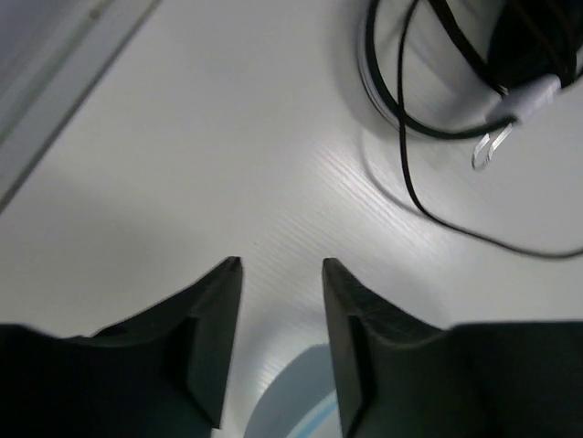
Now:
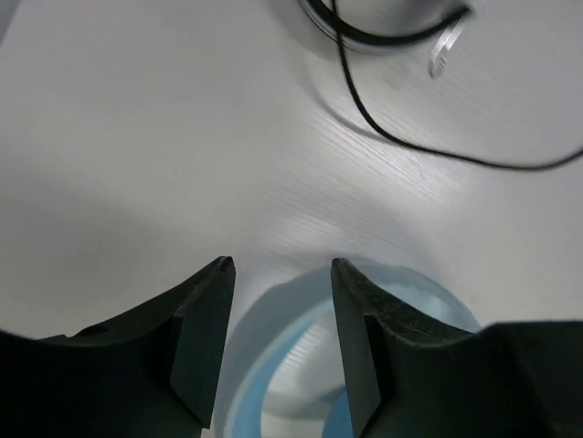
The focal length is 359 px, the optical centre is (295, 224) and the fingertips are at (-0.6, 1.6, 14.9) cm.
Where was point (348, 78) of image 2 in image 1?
[403, 157]
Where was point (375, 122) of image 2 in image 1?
[417, 200]
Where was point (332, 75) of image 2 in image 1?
[383, 152]
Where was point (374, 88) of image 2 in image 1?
[417, 166]
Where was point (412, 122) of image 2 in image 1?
[448, 202]
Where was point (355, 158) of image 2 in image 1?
[393, 229]
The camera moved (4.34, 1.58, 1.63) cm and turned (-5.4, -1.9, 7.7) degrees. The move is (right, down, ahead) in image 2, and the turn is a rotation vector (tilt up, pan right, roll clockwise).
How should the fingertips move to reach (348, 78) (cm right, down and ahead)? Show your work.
In image 1: (403, 157)
Lens distortion: small
Without the rotation = (403, 157) rotated by (5.4, 1.9, -7.7) degrees = (406, 105)
Disparity in x = 406 - 348 = 58 px
Pixels from centre = 406 - 295 = 111 px
Depth = (focal length · move right - pixels from centre · move ahead) / disparity = (359 · 4.34 - 111 · 1.63) / 58 = (1558.06 - 180.93) / 58 = 1377.13 / 58 = 23.7 cm
Right of the camera = (x - centre x) · depth / focal length = (348 - 295) · 23.7 / 359 = 3.5 cm
Down from the camera = (y - centre y) · depth / focal length = (78 - 224) · 23.7 / 359 = -9.6 cm
Offset = (right, down, depth) - fingertips = (3.5, -9.6, 23.7) - (-0.6, 1.6, 14.9) = (4.1, -11.2, 8.8) cm
Between the fingers? no
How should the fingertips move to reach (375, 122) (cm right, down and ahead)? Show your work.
In image 1: (417, 200)
Lens distortion: small
Without the rotation = (417, 200) rotated by (5.4, 1.9, -7.7) degrees = (425, 148)
Disparity in x = 425 - 375 = 50 px
Pixels from centre = 425 - 295 = 130 px
Depth = (focal length · move right - pixels from centre · move ahead) / disparity = (359 · 4.34 - 130 · 1.63) / 50 = (1558.06 - 211.9) / 50 = 1346.16 / 50 = 26.9 cm
Right of the camera = (x - centre x) · depth / focal length = (375 - 295) · 26.9 / 359 = 6.0 cm
Down from the camera = (y - centre y) · depth / focal length = (122 - 224) · 26.9 / 359 = -7.6 cm
Offset = (right, down, depth) - fingertips = (6.0, -7.6, 26.9) - (-0.6, 1.6, 14.9) = (6.6, -9.2, 12.0) cm
Between the fingers? no
